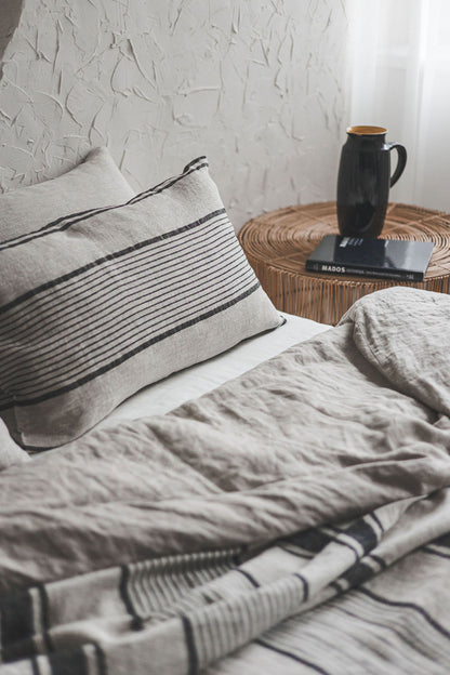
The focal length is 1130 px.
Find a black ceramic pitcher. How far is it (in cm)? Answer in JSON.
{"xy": [366, 181], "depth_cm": 212.4}
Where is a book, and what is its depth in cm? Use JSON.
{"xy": [371, 257], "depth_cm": 204.7}
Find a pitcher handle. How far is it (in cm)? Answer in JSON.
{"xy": [399, 161], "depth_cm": 220.0}
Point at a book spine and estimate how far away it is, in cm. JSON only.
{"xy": [365, 272], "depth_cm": 201.9}
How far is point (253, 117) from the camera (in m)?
2.250
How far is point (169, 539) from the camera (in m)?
1.290
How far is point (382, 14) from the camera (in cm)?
240.5
